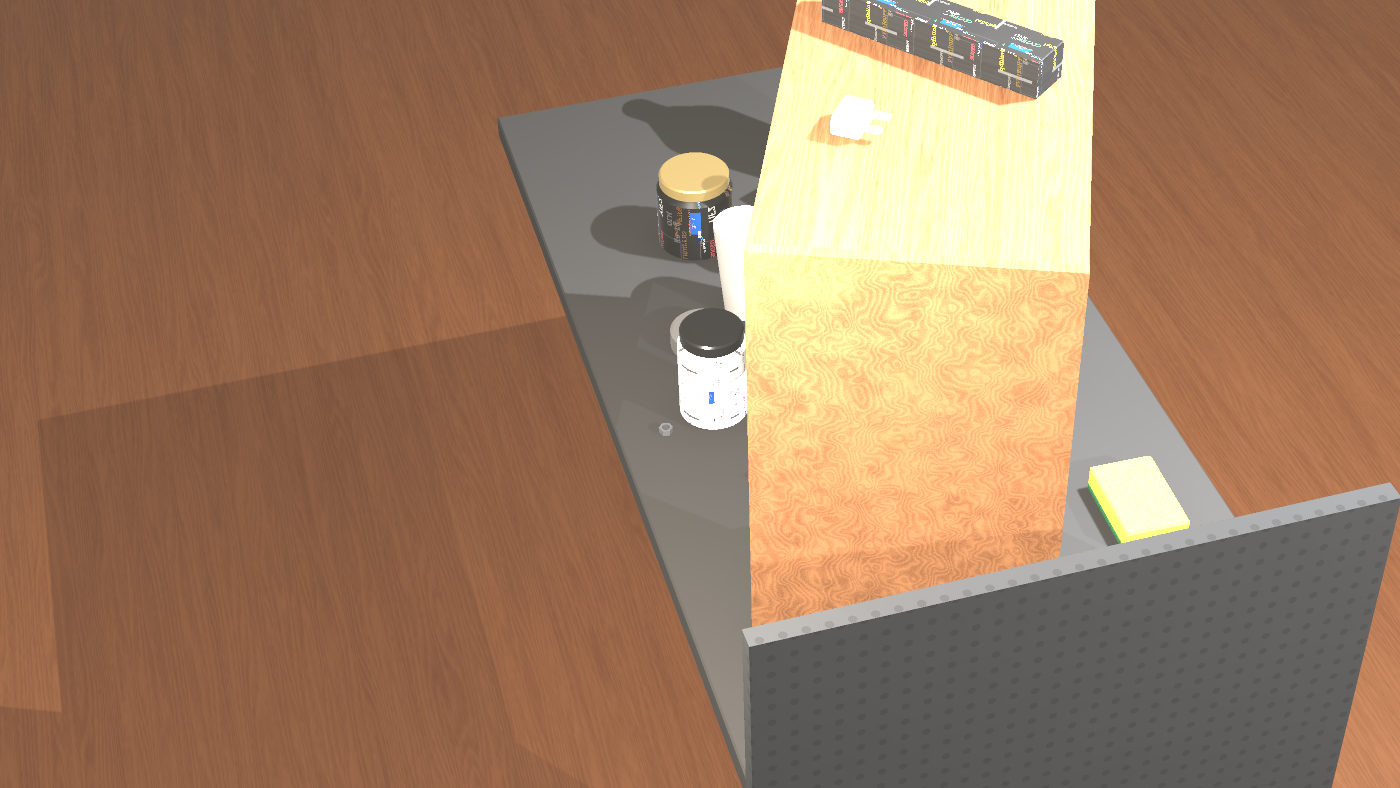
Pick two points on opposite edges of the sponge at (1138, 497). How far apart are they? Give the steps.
Actual size ≈ 7.3 cm
Edges: (1104, 517), (1166, 482)
Size in pixels = √((1166 − 1104)² + (517 − 482)²) = 71 px
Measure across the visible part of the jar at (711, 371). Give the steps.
Actual size ≈ 12.6 cm
Edges: (710, 308), (713, 429)
Size in pixels = √((713 − 710)² + (429 − 308)²) = 121 px
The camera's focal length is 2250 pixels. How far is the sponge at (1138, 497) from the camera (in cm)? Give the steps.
Distance from the camera = focal length × actual size / size in pixels = 2250 × 7.3 / 71 = 231.3 cm
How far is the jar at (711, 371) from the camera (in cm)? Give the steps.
Distance from the camera = focal length × actual size / size in pixels = 2250 × 12.6 / 121 = 234.3 cm
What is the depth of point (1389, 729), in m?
3.15
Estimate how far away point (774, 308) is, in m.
1.85
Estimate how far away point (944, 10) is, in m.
2.01
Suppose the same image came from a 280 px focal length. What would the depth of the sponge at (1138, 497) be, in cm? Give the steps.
Distance from the camera = focal length × actual size / size in pixels = 280 × 7.3 / 71 = 28.8 cm
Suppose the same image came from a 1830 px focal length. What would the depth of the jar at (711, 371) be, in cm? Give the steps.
Distance from the camera = focal length × actual size / size in pixels = 1830 × 12.6 / 121 = 190.6 cm
